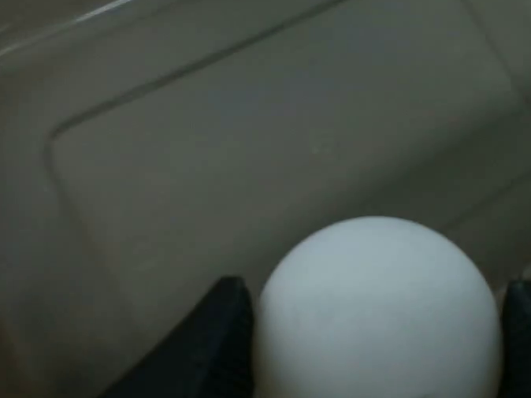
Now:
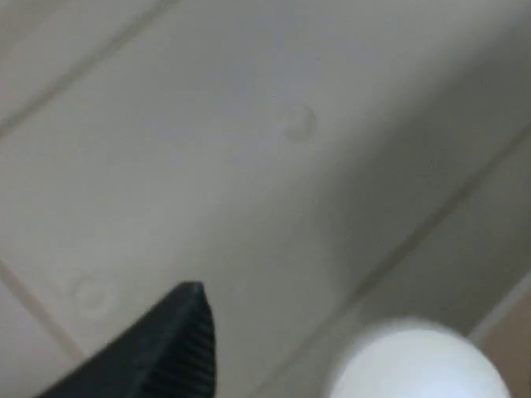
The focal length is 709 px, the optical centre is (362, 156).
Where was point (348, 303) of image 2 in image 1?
hidden
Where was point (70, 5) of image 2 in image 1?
[171, 29]
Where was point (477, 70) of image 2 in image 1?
[467, 144]
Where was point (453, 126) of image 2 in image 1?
[442, 183]
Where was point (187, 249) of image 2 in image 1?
[225, 235]
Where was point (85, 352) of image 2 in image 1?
[130, 300]
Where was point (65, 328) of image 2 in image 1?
[119, 278]
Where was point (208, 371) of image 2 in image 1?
on the gripper
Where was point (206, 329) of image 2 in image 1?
on the gripper
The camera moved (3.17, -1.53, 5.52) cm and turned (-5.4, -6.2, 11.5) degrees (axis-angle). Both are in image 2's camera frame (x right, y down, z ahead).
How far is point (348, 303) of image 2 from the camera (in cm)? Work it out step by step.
In image 1: hidden, so can't triangulate
Estimated depth ≈ 20.0 cm
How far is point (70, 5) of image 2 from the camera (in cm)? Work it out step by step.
In image 1: (171, 29)
Lens distortion: small
Corrected for the turn = (171, 29) rotated by (5.4, 6.2, -11.5) degrees = (220, -4)
Shift in x = 220 - 70 = 150 px
Pixels from centre = 220 - 362 = -142 px
Depth = (focal length × move right - pixels from centre × move ahead) / shift = (709 × 3.17 - (-142) × 5.52) / 150 = (2247.53 - (-783.84)) / 150 = 3031.37 / 150 = 20.2 cm
